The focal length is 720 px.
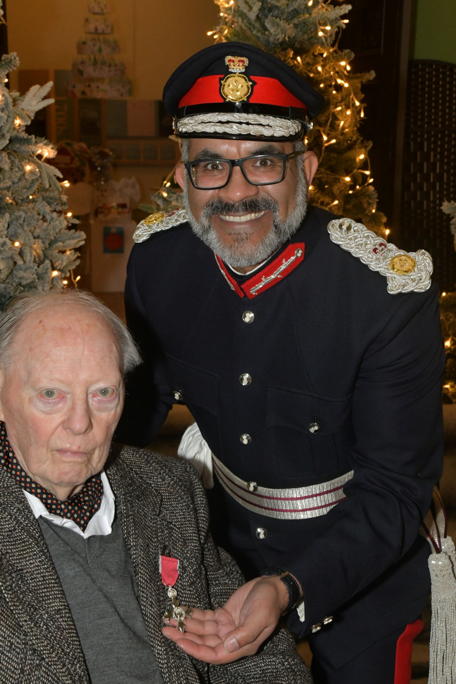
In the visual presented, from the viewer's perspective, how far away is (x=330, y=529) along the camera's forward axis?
163 cm

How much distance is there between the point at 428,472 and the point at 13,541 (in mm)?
967

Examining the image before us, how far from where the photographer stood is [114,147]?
8.22 m

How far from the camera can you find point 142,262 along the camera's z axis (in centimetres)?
206

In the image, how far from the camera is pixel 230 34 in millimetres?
3427

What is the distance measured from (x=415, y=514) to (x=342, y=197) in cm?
246

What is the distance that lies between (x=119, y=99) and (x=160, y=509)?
7.28 meters

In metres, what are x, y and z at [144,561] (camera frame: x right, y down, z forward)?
(-0.18, 0.46, 1.51)

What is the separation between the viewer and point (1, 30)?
416 centimetres

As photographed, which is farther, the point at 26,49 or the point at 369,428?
the point at 26,49

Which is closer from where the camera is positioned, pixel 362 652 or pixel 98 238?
pixel 362 652

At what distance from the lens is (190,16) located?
27.1ft

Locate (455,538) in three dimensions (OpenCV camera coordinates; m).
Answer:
(0.98, 0.84, 3.08)

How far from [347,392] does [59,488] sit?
0.71m

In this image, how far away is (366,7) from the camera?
15.5 ft

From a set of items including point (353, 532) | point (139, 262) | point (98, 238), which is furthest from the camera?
point (98, 238)

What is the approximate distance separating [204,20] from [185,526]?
7.84 m

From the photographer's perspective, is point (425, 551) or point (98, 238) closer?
point (425, 551)

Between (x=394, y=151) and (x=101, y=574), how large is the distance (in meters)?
4.04

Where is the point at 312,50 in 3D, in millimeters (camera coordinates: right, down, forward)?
(410, -1416, 3483)

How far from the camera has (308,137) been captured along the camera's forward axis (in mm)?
3636

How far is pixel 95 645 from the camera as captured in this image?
138 centimetres

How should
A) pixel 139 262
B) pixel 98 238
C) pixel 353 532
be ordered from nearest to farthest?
pixel 353 532
pixel 139 262
pixel 98 238
